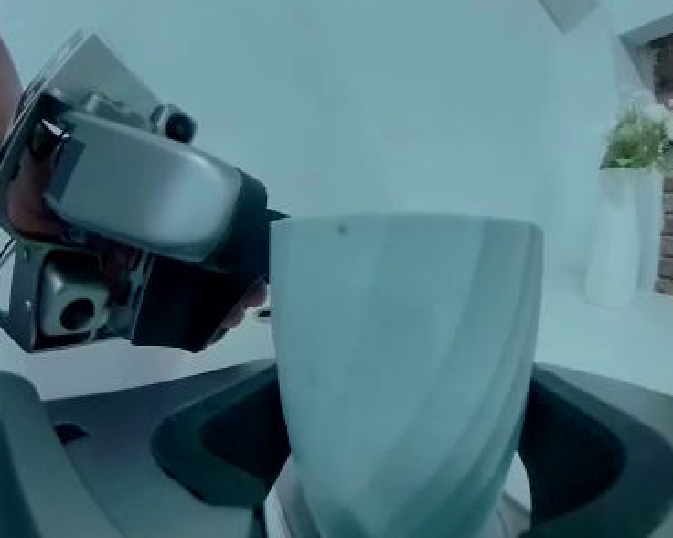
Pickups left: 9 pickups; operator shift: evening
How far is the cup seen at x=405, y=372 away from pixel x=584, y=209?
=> 737 mm
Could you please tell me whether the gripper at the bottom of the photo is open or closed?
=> Partly open, around a cup
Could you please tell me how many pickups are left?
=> 9 pickups
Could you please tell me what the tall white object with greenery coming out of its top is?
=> A vase
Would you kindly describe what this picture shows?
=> A pale cup with swirling ridges sits between dark gripper jaws, with a handheld device fitted with cameras on the left and a white vase of greenery by a brick wall on the right.
